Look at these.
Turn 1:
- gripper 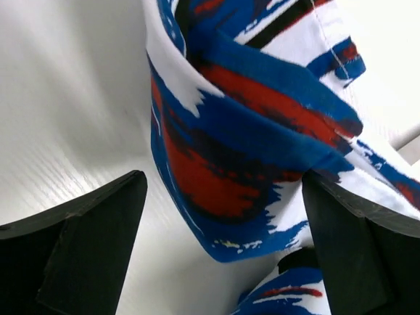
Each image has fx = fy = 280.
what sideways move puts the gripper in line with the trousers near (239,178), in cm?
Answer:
Relative to the jaws, the side-to-side position of the trousers near (239,178) is 0.8 cm right.
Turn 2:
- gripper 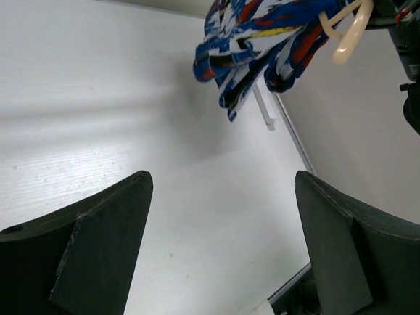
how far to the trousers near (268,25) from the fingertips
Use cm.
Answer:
Straight-line range from the fingertips to the trousers near (268,25): 31.9 cm.
